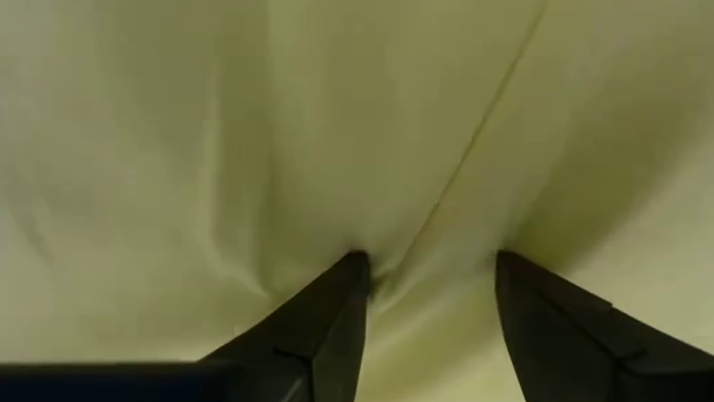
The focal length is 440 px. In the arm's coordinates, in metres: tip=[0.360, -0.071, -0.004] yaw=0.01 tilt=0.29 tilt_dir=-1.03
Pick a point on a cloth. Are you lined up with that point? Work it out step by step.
Cloth: pixel (256, 109)
Spot straight below the gripper: (439, 270)
Error right in the picture ~ -0.037 m
Error up in the picture ~ 0.045 m
Picture right, in the arm's axes = (cos(yaw), sin(yaw)) = (cos(0.01), sin(0.01)) = (1.000, 0.010)
Picture up, in the arm's axes = (-sin(yaw), cos(yaw)) = (-0.010, 1.000)
Move = error right * picture right + error up * picture up = -0.037 * (1.000, 0.010) + 0.045 * (-0.010, 1.000) = (-0.037, 0.045) m
Target = tip + move = (0.360, -0.071) + (-0.037, 0.045) = (0.323, -0.026) m
Distance to move = sqrt((-0.037)**2 + 0.045**2) = 0.058 m
Lined up (within 0.02 m)? 0.058 >= 0.02, so no
